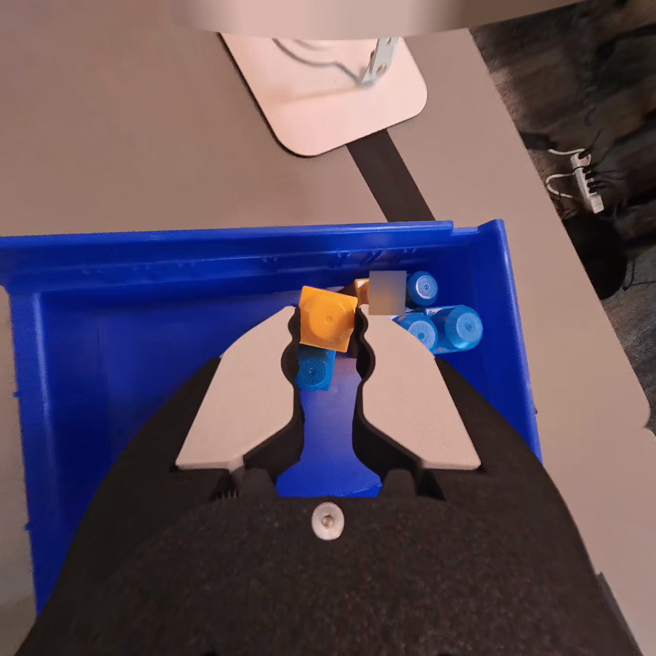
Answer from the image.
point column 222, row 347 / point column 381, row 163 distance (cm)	23.0
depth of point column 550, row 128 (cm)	123.1
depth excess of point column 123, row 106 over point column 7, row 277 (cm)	8.2
